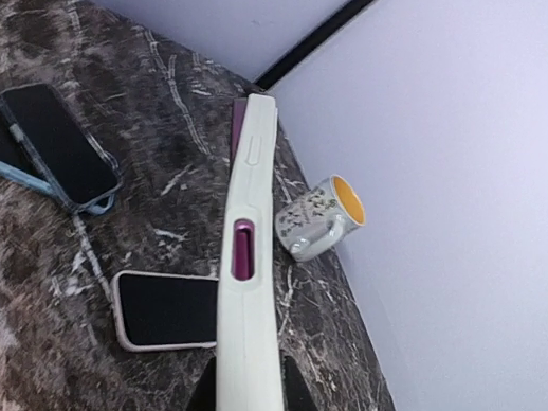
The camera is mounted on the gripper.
The off-center distance of the phone at (164,313) from the gripper centerline is eight centimetres to the left.
Depth-wise, along the approach, the phone at (164,313) lies in front of the fingers by eighteen centimetres.
